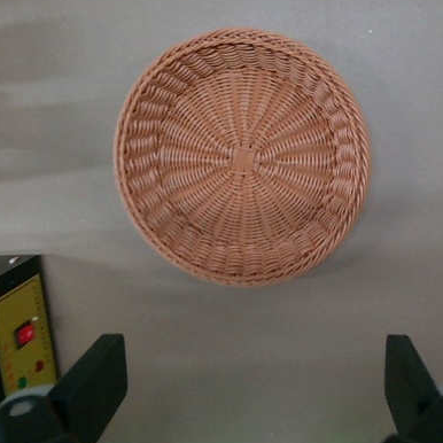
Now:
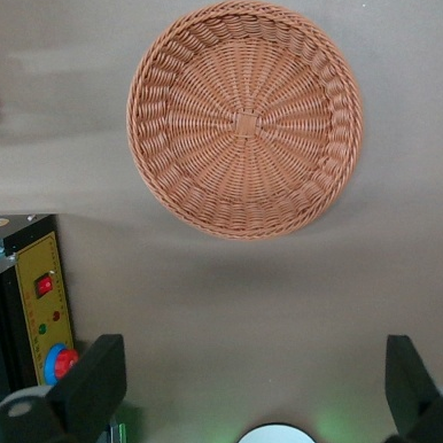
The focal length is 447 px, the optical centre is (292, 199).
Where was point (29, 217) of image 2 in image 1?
[11, 259]
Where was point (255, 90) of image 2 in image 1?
[253, 123]
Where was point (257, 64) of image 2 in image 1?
[255, 96]
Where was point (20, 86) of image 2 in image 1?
[3, 120]
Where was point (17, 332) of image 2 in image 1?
out of view
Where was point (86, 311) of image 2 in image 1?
[74, 358]
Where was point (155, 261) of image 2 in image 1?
[147, 305]
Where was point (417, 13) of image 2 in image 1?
[428, 39]
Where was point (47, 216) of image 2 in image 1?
[32, 257]
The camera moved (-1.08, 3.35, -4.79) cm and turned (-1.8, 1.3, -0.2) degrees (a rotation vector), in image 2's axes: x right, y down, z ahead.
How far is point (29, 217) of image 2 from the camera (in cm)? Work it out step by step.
Same point in image 1: (11, 259)
Lens distortion: small
Without the rotation = (11, 259) rotated by (1.8, -1.3, 0.2) degrees = (-2, 245)
Shift in x = -2 - 29 = -31 px
Pixels from centre = -2 - 292 = -294 px
Depth = (focal length * move right - pixels from centre * move ahead) / shift = (447 * (-1.08) - (-294) * (-4.79)) / (-31) = (-482.76 - 1408.26) / (-31) = -1891.02 / (-31) = 61.0 cm
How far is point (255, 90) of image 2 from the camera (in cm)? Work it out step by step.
Same point in image 1: (253, 123)
Lens distortion: small
Without the rotation = (253, 123) rotated by (1.8, -1.3, 0.2) degrees = (243, 108)
Shift in y = 108 - 90 = 18 px
Pixels from centre = 108 - 199 = -91 px
Depth = (focal length * move down - pixels from centre * move ahead) / shift = (447 * 3.35 - (-91) * (-4.79)) / 18 = (1497.45 - 435.89) / 18 = 1061.56 / 18 = 59.0 cm
